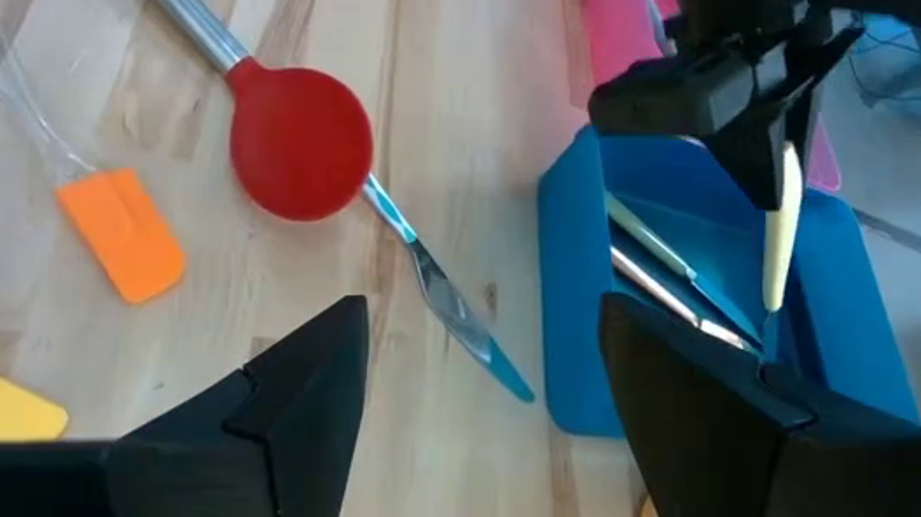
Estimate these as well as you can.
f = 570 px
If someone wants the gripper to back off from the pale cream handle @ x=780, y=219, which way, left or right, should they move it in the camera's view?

Left.

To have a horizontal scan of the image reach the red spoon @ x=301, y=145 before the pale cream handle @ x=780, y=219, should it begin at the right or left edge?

Left.

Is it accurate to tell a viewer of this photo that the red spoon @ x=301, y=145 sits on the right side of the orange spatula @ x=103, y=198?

Yes.

